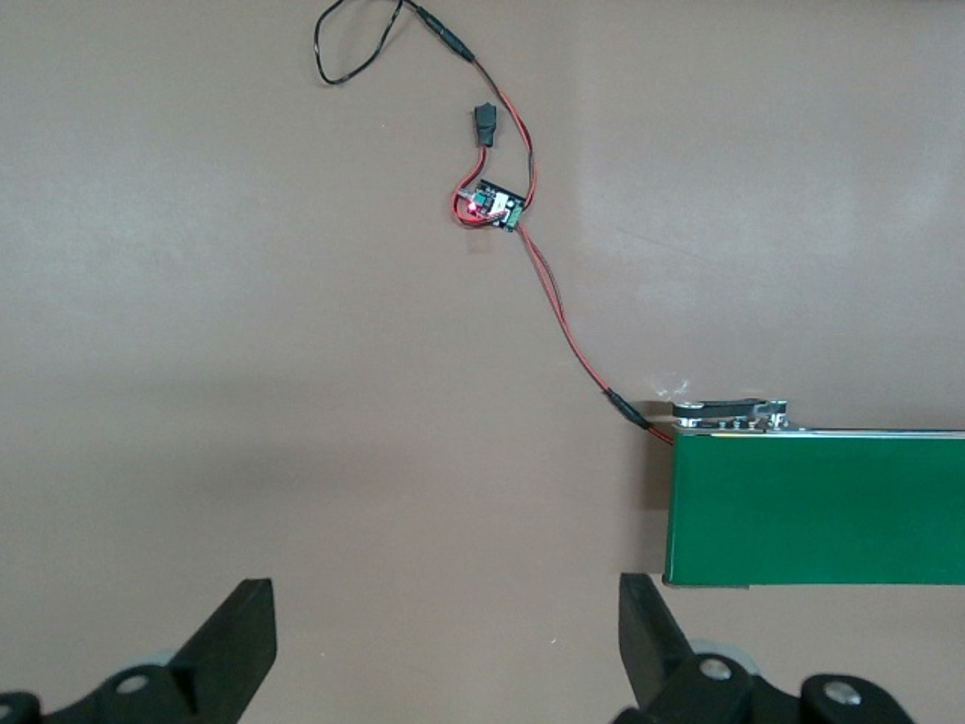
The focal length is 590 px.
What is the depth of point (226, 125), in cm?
55.7
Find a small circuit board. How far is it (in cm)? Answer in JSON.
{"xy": [490, 199], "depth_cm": 56.6}
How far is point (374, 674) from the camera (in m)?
0.633
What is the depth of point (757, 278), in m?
0.596
